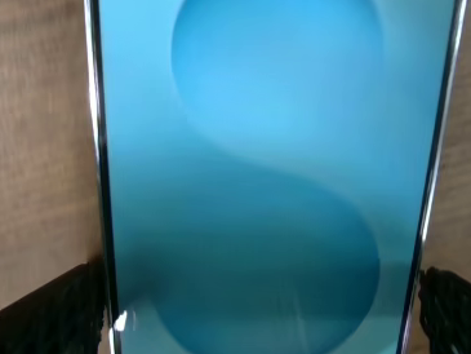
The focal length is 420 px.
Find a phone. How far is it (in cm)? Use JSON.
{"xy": [274, 12], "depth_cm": 7.6}
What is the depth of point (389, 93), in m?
0.084
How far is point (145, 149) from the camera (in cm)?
8.2
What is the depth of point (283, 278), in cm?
9.3
